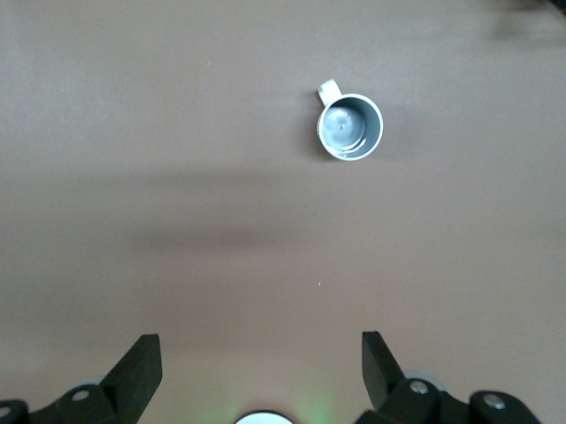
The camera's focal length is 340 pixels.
To line up on the cup at (350, 121), the camera view shows the gripper should go up.
In the pointing direction, the distance still to close between the jaws and the cup at (350, 121) is 0.373 metres.
The TCP must translate sideways to align with the cup at (350, 121), by 0.113 metres right.
